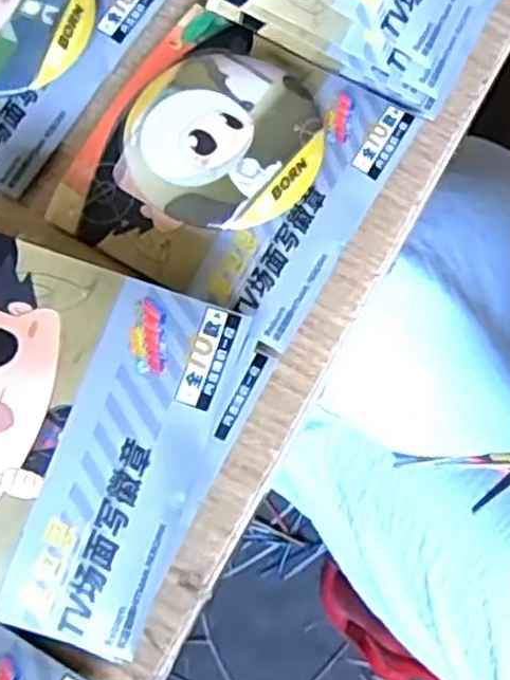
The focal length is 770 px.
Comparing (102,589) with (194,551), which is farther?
(194,551)

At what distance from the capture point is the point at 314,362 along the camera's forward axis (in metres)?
0.216

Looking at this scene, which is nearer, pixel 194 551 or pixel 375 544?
pixel 194 551

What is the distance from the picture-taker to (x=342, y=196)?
21.8cm

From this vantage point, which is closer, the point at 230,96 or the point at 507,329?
the point at 230,96

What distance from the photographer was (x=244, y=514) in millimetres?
207

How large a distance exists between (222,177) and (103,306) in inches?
2.02

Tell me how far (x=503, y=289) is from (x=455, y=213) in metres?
0.036

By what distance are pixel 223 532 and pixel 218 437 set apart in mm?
25

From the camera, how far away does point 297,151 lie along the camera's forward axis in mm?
215

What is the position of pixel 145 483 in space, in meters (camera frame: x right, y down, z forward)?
(-0.025, 0.033, 0.185)

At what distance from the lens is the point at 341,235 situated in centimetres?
21.7

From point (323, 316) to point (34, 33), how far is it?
0.388 ft

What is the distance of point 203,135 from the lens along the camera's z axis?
216mm

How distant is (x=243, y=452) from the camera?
0.697ft

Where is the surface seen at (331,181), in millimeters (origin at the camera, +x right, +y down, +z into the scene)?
(22, -46, 218)

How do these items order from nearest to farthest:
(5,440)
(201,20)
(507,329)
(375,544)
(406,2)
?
(5,440), (406,2), (201,20), (507,329), (375,544)

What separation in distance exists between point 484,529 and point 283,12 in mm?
239

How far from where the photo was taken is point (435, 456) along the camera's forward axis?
1.131 feet

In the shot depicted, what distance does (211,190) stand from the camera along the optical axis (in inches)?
8.37

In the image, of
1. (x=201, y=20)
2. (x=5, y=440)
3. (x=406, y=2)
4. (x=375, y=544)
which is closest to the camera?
(x=5, y=440)

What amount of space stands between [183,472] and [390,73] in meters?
0.127

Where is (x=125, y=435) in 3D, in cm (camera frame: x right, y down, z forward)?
(-3.0, 2.2, 18.5)
